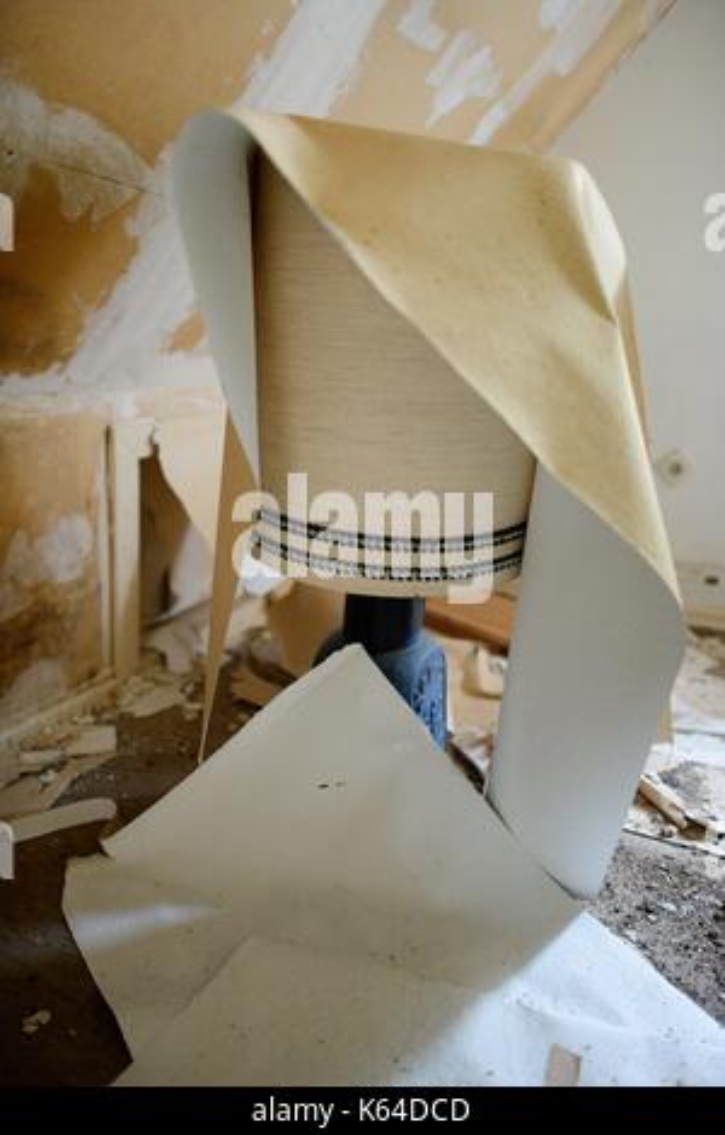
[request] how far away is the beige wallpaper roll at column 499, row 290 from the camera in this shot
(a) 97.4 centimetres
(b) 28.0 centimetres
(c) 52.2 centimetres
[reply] (a) 97.4 centimetres
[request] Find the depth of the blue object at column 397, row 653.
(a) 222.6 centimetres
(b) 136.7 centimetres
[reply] (b) 136.7 centimetres
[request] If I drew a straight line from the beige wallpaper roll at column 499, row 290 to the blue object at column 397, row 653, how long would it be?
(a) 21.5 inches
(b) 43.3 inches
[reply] (a) 21.5 inches
